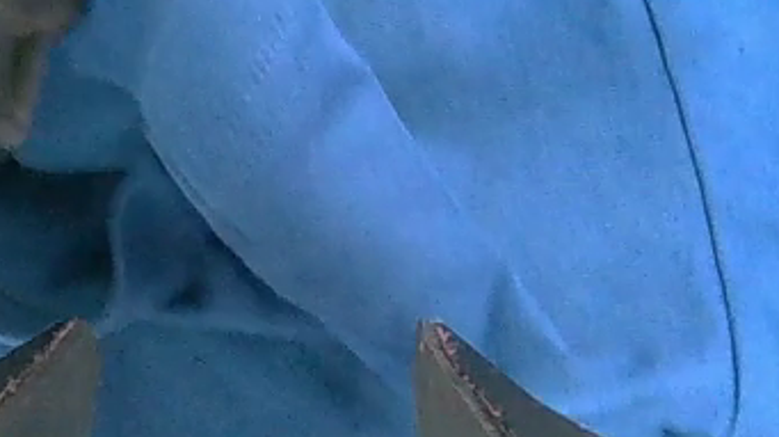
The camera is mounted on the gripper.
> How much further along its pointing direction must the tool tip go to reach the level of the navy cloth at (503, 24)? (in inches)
2.2
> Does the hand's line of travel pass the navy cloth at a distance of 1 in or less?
Nope
